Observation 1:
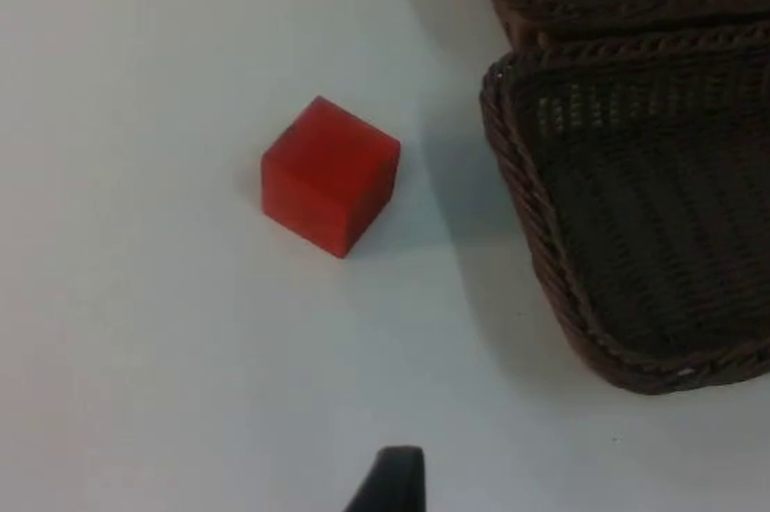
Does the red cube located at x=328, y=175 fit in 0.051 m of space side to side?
No
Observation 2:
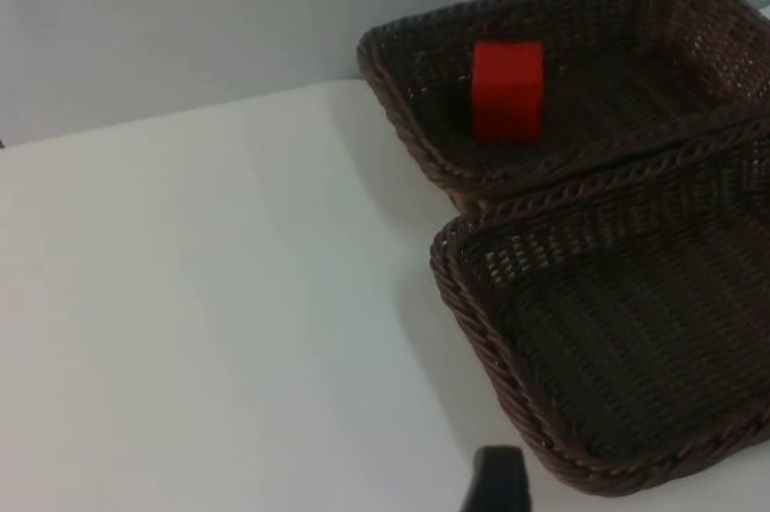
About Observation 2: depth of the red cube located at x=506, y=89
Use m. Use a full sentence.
The camera sees the red cube located at x=506, y=89 at a depth of 0.585 m.
